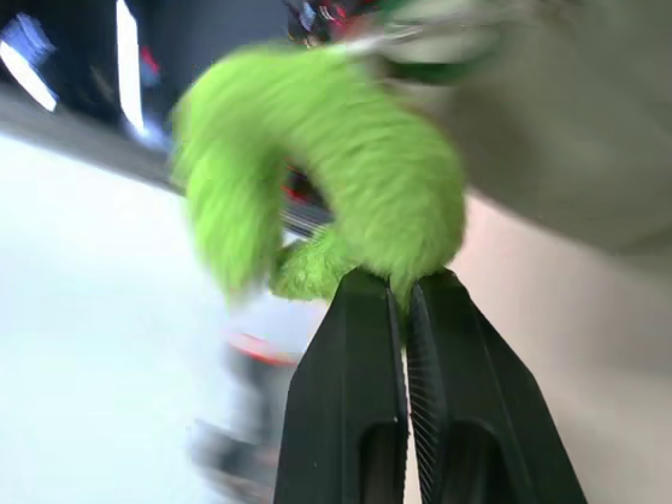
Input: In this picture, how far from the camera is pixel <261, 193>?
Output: Estimated at 104 mm.
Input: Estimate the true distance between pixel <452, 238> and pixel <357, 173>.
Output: ~20 mm
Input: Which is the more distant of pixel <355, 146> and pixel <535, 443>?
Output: Pixel <355, 146> lies farther out.
